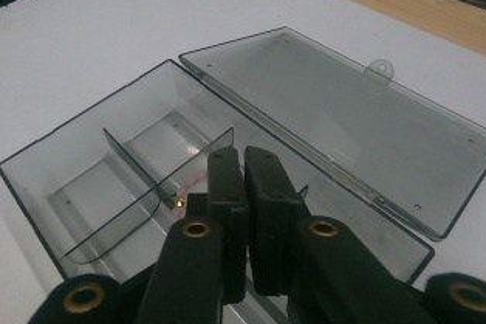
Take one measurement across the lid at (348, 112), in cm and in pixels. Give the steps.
True span ≈ 20.7 cm
Opposite edges: (237, 40), (471, 193)
Span in pixels = √((471 - 237)² + (193 - 40)²) = 280 px
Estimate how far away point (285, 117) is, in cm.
24.3
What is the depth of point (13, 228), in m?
0.212
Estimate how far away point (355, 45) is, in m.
0.285
